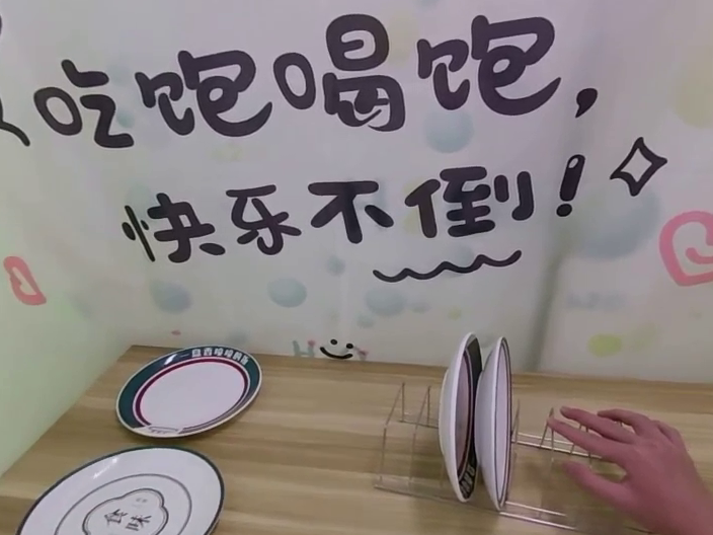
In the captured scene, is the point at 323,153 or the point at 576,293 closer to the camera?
the point at 323,153

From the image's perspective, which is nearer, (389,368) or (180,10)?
(180,10)

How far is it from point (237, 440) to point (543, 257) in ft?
1.584

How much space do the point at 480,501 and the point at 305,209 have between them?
448 mm

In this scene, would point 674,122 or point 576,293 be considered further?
point 576,293

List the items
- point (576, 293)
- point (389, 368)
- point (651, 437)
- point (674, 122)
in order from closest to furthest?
point (651, 437) → point (674, 122) → point (576, 293) → point (389, 368)

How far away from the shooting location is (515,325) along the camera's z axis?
71.0 cm

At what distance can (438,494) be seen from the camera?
56.0 cm

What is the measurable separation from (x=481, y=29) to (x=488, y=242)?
0.272 m

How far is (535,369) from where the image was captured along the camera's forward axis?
2.506ft

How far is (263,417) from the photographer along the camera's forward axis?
26.43 inches

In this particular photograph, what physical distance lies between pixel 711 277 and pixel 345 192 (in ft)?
1.622

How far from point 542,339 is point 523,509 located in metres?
0.278

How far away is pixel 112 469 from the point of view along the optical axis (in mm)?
588

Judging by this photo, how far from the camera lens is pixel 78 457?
2.002ft

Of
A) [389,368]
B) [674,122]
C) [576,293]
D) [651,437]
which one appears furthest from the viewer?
[389,368]

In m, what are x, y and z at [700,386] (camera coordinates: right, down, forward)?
(0.517, 0.198, 0.702)

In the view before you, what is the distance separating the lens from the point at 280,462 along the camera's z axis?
603 millimetres

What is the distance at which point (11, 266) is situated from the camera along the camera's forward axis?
63.4 centimetres

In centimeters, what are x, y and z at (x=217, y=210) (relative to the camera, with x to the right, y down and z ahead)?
(-18.3, -8.4, 65.1)

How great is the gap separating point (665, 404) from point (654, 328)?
122mm

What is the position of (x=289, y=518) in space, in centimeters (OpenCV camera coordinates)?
(-7.3, 30.3, 53.6)

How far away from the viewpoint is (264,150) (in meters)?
0.605
